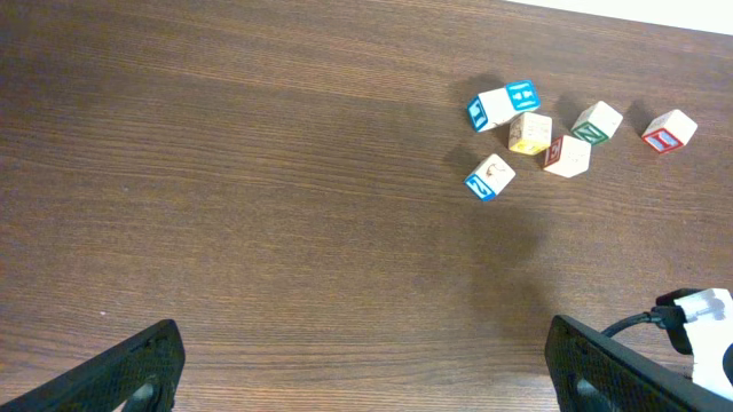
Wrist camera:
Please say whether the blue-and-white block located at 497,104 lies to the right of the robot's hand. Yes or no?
yes
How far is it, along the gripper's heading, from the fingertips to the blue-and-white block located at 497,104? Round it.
I'd say 31 centimeters.
